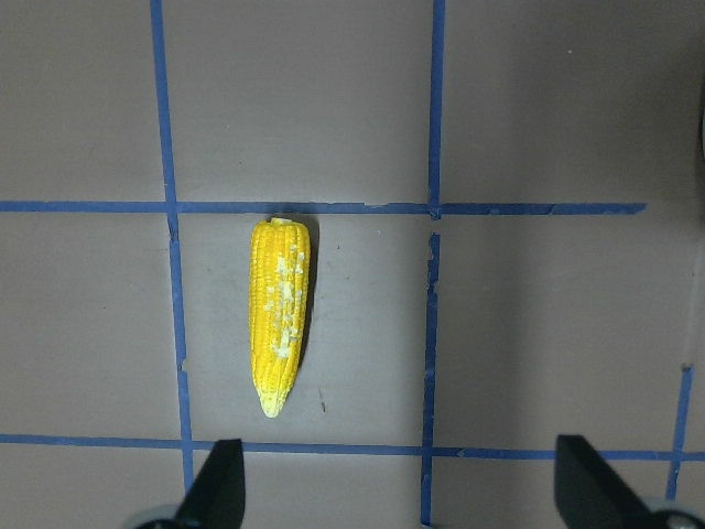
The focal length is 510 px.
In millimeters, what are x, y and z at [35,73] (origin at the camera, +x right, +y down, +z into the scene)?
(-284, -168, 447)

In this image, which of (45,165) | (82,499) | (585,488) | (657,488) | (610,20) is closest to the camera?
(585,488)

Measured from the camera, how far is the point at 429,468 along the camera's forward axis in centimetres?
50.7

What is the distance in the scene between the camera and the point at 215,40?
435 mm

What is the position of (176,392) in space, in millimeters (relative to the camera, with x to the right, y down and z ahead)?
(-179, 128, 505)

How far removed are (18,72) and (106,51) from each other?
3.29 inches

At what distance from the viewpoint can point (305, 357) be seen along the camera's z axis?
0.491 meters

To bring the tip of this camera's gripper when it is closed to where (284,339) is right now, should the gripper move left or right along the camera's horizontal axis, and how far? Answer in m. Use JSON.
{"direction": "left", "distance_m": 0.075}

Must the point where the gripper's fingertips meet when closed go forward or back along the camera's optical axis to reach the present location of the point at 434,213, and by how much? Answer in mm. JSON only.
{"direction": "forward", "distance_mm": 296}

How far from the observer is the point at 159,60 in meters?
0.441

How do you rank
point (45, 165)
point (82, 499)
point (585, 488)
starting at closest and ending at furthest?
point (585, 488) < point (45, 165) < point (82, 499)

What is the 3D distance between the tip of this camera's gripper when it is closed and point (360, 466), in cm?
38.0

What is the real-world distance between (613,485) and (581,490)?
0.044 feet

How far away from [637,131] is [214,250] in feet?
1.272

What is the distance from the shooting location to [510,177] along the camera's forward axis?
448 millimetres

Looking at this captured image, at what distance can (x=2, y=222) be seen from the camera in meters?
0.476

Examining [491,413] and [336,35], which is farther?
[491,413]

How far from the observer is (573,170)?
17.47 inches

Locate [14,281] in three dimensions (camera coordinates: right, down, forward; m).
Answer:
(-0.329, 0.017, 0.488)

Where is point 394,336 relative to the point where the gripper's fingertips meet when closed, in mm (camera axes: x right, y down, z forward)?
(24, 11, 322)

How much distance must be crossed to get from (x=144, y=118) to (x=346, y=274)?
0.227m

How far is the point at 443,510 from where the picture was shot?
1.696 ft

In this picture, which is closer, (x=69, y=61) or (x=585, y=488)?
(x=585, y=488)

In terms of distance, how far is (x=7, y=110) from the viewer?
45.5cm

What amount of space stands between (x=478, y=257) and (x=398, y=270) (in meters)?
0.074

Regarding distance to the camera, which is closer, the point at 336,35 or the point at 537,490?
the point at 336,35

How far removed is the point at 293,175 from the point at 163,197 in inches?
4.79
